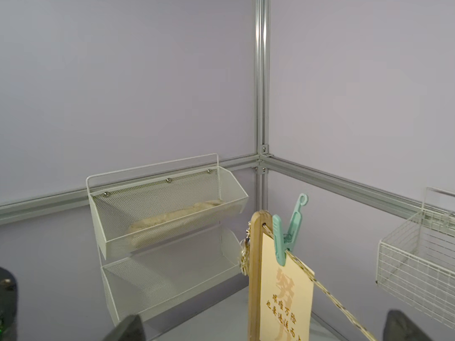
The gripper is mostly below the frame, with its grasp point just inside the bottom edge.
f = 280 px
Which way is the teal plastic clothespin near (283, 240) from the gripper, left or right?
That's right.
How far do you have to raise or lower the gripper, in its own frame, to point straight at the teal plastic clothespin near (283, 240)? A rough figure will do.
The gripper should go 12 centimetres down.
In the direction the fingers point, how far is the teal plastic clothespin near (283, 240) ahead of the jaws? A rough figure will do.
Estimated 18 centimetres.
